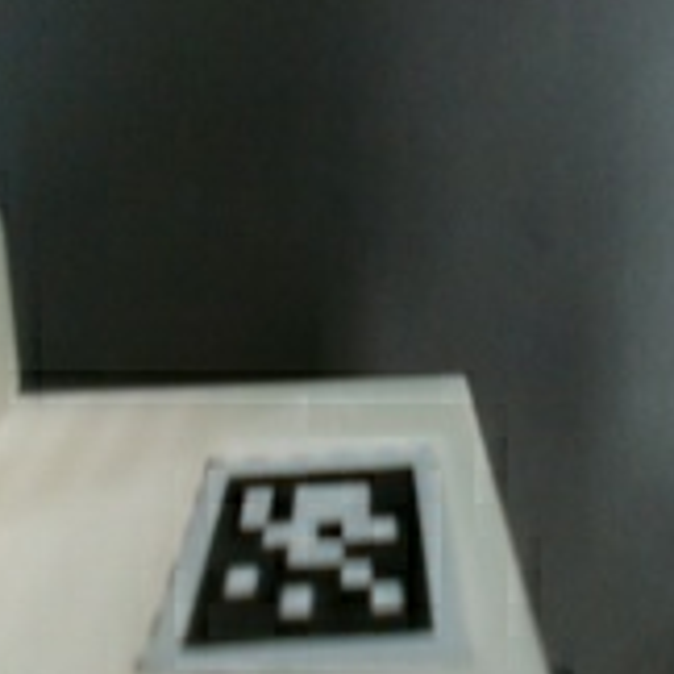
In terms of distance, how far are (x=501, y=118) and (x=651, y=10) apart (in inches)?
0.99

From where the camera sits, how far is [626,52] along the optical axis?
104 millimetres

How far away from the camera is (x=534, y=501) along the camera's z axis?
0.382 ft

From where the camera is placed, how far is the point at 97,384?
0.115 metres

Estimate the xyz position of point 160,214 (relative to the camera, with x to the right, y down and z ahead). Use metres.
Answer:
(-0.029, -0.011, 0.110)

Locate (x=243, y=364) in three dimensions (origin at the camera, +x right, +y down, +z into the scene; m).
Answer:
(-0.016, 0.003, 0.114)

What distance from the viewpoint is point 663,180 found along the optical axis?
107mm

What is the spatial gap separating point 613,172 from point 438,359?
0.111 ft

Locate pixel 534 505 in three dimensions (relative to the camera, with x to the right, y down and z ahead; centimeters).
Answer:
(3.6, 1.7, 11.6)

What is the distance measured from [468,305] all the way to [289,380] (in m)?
0.032

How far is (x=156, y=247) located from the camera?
11.1 cm

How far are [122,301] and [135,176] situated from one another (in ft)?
0.040

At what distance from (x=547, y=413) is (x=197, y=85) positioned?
0.067m

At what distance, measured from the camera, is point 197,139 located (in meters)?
0.108

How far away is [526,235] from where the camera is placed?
109mm

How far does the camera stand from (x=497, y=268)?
110 mm

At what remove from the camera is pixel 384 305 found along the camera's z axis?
11.1cm
